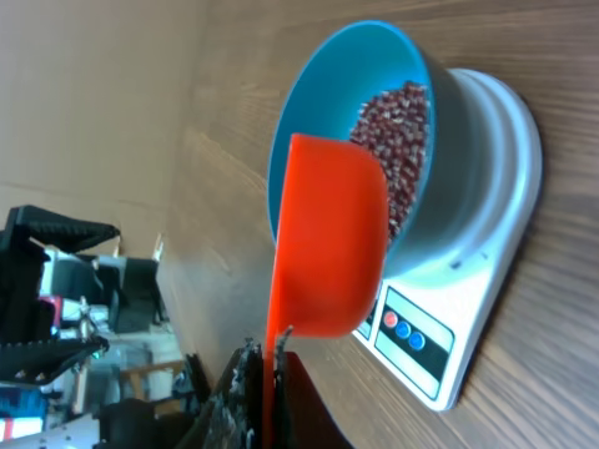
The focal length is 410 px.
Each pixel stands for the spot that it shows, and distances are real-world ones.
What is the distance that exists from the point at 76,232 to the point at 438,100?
11.93 inches

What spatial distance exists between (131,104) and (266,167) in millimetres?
517

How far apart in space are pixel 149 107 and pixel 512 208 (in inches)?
34.66

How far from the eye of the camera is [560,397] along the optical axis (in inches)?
8.95

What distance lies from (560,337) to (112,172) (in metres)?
0.94

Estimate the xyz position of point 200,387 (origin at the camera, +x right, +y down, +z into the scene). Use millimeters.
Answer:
(-166, 273, 669)

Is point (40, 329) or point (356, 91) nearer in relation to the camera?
point (356, 91)

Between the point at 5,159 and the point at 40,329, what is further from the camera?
the point at 5,159

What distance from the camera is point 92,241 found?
1.151 ft

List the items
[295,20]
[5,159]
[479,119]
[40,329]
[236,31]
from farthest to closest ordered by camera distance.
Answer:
1. [5,159]
2. [236,31]
3. [295,20]
4. [40,329]
5. [479,119]

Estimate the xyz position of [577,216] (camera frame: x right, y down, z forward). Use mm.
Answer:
(153, -4, 231)

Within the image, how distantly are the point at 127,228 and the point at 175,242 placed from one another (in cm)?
16.0

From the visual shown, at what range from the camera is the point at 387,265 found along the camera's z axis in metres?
0.22

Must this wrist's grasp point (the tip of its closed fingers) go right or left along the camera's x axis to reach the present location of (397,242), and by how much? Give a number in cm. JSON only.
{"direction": "right", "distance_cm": 5.3}

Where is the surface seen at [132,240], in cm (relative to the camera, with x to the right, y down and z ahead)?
(-43.3, 4.1, 102.7)

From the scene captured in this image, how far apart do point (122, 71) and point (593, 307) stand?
3.062 feet

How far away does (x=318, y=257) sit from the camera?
0.327ft

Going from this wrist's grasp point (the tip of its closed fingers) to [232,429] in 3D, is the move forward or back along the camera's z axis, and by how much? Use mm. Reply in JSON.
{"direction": "back", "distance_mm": 36}

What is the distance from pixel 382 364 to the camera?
341 mm

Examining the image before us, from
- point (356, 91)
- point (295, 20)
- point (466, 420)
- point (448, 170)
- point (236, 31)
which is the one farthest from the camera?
point (236, 31)

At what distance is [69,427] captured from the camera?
51.2 cm

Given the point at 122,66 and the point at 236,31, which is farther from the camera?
the point at 122,66

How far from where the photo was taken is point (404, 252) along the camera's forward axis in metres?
0.21

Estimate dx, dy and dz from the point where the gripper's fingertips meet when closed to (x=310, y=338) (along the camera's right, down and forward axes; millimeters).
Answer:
(17, 87, 338)

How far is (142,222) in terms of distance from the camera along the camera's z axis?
1.02 meters

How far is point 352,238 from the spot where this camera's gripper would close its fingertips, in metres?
0.04

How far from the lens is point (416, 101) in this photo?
275mm
